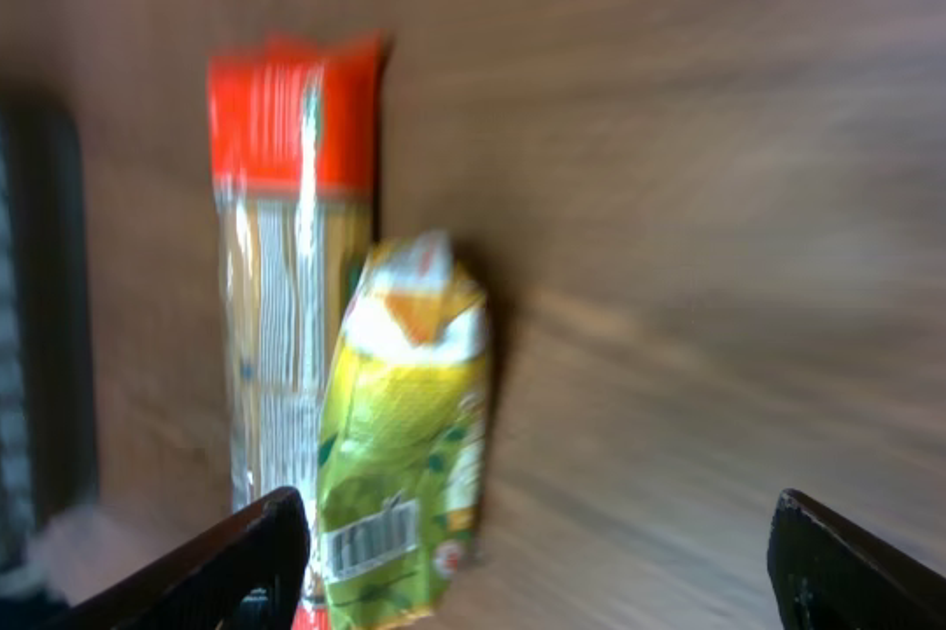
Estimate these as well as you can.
* **gripper tip distance to the packet near x=407, y=387:** 0.097 meters.
* **three-part TCP move to the barcode:** Left: 0.058 meters, then down: 0.087 meters, then forward: 0.078 meters.
